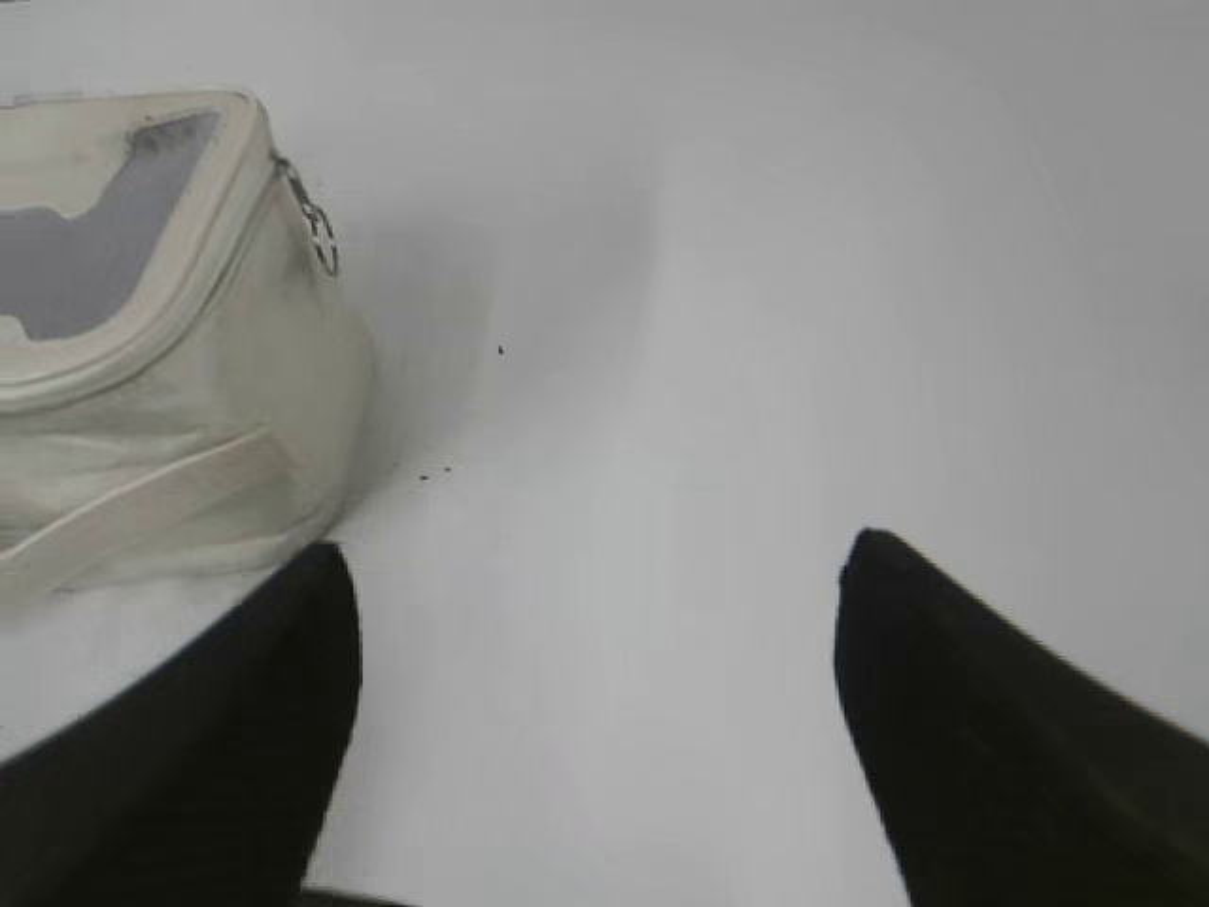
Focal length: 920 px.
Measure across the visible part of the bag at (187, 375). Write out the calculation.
Physical size ≈ 19.3 cm
Edges: (187, 95), (187, 571)
Size in pixels = 571 − 95 = 476 px
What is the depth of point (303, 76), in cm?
58.0
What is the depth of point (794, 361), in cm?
41.2
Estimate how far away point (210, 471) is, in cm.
33.7
